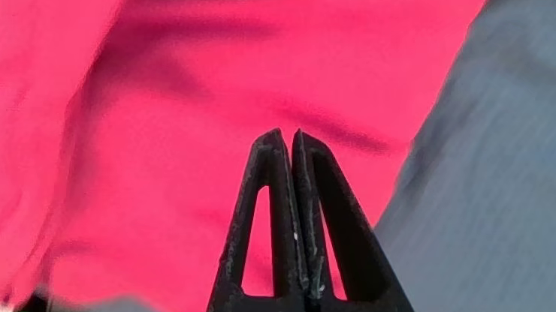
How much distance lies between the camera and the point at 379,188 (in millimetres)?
195

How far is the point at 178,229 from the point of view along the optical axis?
7.84 inches

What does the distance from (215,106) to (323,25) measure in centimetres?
5.0

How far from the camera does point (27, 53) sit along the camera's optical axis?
0.168 m

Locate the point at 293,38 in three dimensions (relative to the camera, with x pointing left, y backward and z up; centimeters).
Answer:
(-0.5, -17.5, 4.3)

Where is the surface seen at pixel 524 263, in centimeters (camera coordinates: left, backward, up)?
(-11.9, -24.3, -5.2)

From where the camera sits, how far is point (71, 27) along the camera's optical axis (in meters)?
0.162

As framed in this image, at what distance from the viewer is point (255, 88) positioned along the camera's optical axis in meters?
0.180

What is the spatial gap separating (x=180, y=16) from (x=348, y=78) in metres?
0.066

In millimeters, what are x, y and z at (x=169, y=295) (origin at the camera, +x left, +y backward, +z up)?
(47, -206, -60)

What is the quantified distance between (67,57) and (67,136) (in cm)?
3.2

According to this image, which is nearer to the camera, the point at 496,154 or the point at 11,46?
the point at 11,46

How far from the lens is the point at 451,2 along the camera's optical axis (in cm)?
17.3

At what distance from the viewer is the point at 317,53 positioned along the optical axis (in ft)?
0.580

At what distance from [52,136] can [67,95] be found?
1.8 centimetres

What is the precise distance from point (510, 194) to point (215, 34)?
15.5cm

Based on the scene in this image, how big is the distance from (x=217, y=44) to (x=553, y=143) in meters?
0.155

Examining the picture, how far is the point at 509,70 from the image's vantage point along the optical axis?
0.208 meters

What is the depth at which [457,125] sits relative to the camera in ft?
0.721

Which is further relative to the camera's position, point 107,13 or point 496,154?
point 496,154
